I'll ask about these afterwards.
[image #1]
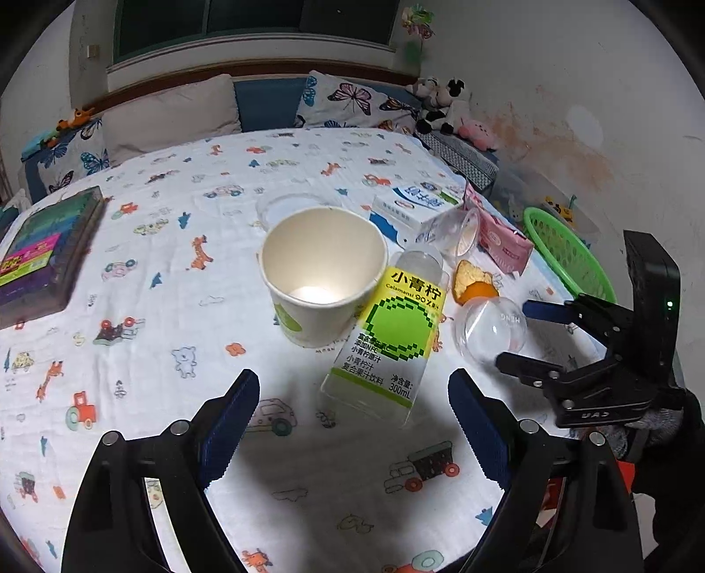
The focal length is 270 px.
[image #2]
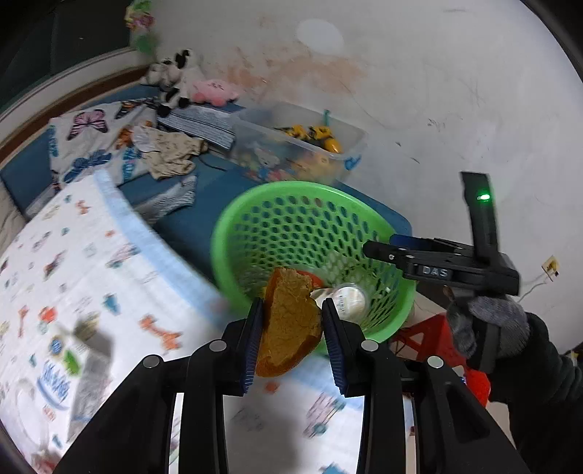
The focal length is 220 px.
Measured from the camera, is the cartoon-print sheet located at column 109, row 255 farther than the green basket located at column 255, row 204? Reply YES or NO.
NO.
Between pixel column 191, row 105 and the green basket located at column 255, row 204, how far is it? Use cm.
91.3 cm.
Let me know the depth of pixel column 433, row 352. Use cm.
44.0 cm.
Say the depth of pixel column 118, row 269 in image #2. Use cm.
21.2 cm.
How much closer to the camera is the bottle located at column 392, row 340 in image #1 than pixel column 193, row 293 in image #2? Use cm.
5.3 cm.
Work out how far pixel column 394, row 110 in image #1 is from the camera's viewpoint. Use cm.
106.9 cm.
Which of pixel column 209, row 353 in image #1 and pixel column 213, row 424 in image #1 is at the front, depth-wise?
Pixel column 213, row 424 in image #1.
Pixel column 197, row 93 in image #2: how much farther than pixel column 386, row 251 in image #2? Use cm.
60.2 cm.
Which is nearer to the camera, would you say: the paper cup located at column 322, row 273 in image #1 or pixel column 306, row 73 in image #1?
The paper cup located at column 322, row 273 in image #1.
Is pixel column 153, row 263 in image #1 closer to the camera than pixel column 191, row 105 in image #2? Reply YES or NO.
YES.
